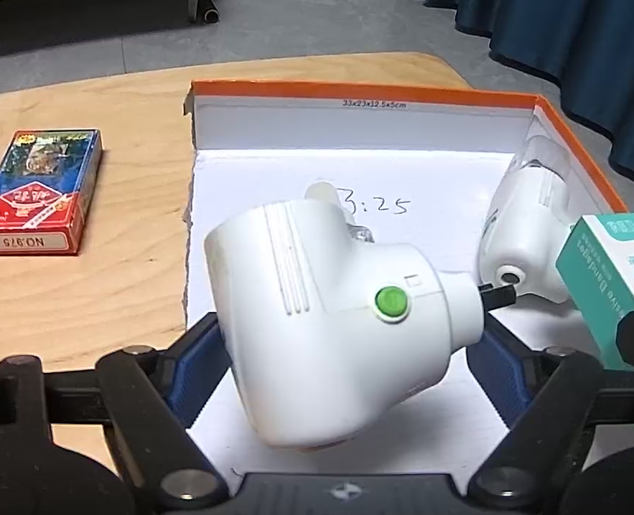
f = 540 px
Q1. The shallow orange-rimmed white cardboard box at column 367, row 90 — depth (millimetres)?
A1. Depth: 314 millimetres.

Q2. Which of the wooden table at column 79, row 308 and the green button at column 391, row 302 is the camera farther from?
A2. The wooden table, by depth.

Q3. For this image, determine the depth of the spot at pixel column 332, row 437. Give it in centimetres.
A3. Maybe 11.1 centimetres.

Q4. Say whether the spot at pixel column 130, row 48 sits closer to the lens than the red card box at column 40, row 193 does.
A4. no

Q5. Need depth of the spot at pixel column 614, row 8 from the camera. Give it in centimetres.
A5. Roughly 95.9 centimetres.

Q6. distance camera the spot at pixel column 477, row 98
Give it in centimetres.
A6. It's about 32.2 centimetres away.

